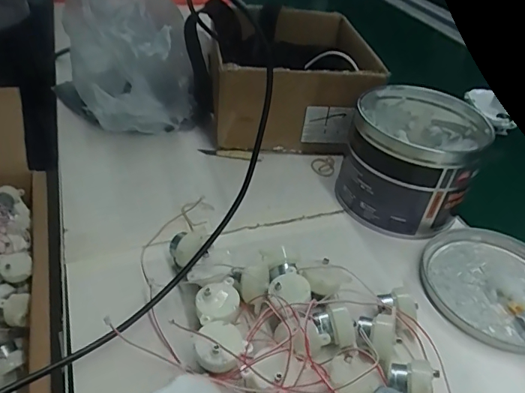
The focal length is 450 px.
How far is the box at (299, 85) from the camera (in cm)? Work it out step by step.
Edge pixels: (210, 74), (389, 74)
Physical span ≈ 23.3 cm
Apparent span = 389 - 210 = 179 px
Distance from the camera = focal length * physical span / apparent span = 450 * 23.3 / 179 = 58.6 cm
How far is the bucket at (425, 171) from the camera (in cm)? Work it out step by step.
Edge pixels: (434, 90), (392, 235)
Physical span ≈ 15.7 cm
Apparent span = sqrt((434 - 392)^2 + (235 - 90)^2) = 151 px
Distance from the camera = focal length * physical span / apparent span = 450 * 15.7 / 151 = 46.8 cm
